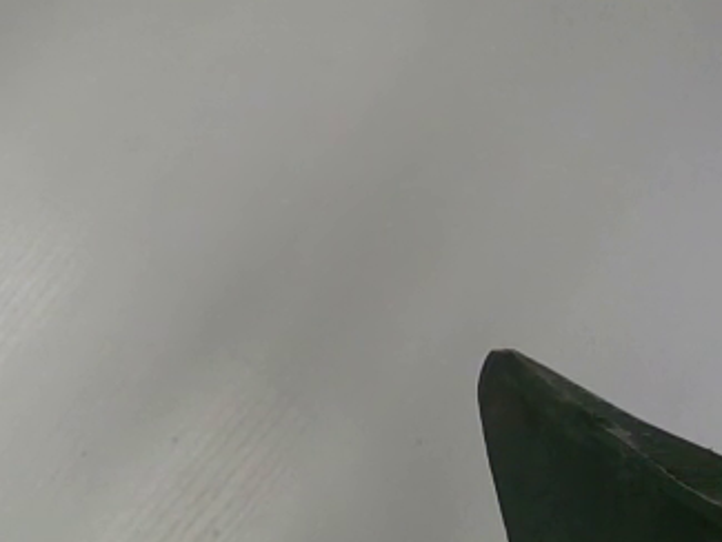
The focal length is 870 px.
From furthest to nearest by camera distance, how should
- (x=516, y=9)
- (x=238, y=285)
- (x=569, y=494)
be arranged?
(x=516, y=9)
(x=238, y=285)
(x=569, y=494)

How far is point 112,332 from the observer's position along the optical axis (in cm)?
34.8

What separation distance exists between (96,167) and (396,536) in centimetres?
19.7

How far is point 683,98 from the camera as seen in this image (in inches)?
14.53

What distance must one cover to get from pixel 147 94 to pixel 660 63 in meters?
0.217

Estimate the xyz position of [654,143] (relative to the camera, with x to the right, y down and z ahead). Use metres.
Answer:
(0.115, -0.051, 0.364)

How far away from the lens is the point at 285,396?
0.338 m

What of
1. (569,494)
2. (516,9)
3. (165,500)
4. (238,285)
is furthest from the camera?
(516,9)

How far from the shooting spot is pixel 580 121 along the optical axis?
1.206ft

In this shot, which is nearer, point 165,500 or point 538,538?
point 538,538

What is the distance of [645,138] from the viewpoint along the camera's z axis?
36.4 cm

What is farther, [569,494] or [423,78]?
[423,78]

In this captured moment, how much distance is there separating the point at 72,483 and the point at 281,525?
0.084 meters

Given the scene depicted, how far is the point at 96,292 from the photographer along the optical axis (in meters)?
0.353

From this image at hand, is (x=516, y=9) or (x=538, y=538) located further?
(x=516, y=9)

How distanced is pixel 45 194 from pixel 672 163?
26.0cm

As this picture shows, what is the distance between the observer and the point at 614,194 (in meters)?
0.358

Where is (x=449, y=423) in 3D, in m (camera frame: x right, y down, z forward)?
(0.032, 0.057, 0.333)

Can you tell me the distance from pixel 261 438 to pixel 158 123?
14.5 centimetres

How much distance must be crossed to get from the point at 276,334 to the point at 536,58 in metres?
0.159

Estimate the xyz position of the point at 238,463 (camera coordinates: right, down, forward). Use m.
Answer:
(-0.047, 0.073, 0.331)

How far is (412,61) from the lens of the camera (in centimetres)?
37.9

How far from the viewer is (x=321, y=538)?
322mm
